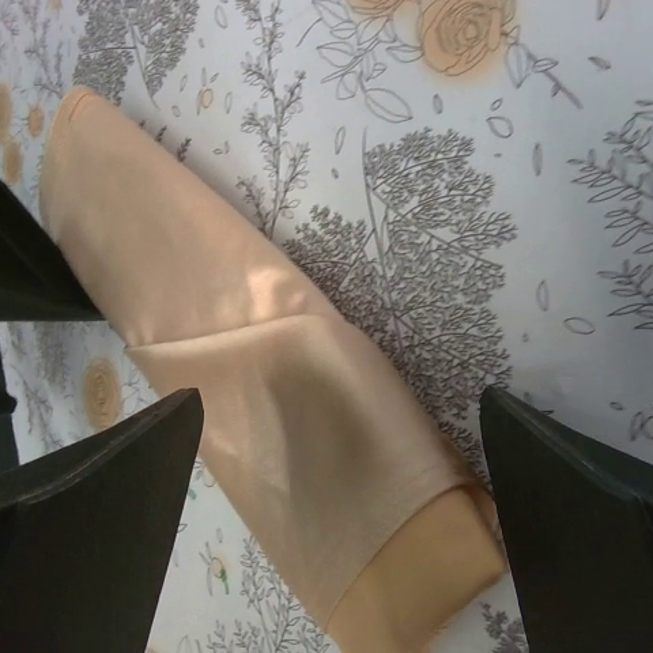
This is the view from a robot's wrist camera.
The napkin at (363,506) lies roughly 2.9 centimeters from the fingertips.
